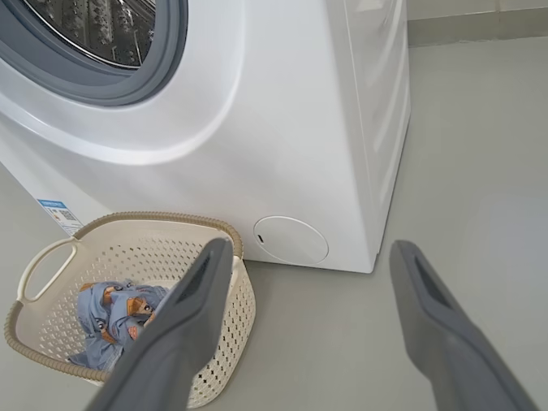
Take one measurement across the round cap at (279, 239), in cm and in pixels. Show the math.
Real size ≈ 10.5 cm
Opposite edges: (253, 236), (328, 245)
Size in the image = √((328 - 253)² + (245 - 236)²) = 76 px
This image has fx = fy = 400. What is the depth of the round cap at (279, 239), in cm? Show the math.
Depth = focal length × real size / size in the image = 400 × 10.5 / 76 = 55.3 cm
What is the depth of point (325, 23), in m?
0.318
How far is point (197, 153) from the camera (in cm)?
46.6
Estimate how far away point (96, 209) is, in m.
0.631
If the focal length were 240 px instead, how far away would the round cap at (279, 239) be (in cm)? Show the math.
Depth = focal length × real size / size in the image = 240 × 10.5 / 76 = 33.2 cm
